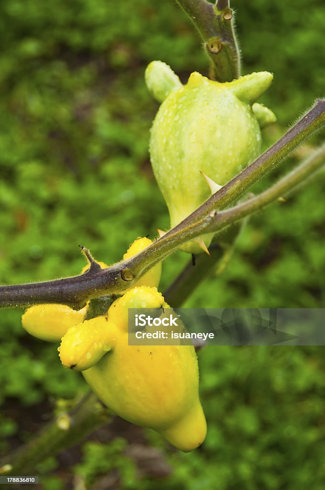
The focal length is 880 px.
width across the bright yellow fruit at x=150, y=379 - 34 mm
distance between the bright yellow fruit at x=150, y=379 and the fruit with horn-like protrusion at x=202, y=136 - 84 mm
the fruit with horn-like protrusion at x=202, y=136 aperture needed - 38 mm
sensor-to-fruit with horn-like protrusion at x=202, y=136 distance - 301 mm
